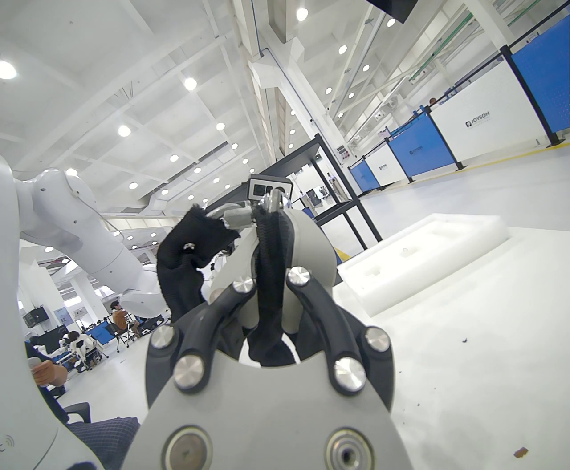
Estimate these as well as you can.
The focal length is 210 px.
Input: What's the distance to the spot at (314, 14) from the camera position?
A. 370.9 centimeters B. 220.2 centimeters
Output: A
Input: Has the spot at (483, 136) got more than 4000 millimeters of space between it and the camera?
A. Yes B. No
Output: B
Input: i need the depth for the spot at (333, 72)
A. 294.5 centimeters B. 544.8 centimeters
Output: B
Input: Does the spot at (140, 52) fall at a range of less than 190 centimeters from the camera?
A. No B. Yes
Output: A
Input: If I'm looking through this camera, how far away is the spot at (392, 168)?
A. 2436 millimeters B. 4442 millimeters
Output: B
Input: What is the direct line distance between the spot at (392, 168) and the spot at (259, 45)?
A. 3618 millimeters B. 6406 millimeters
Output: A
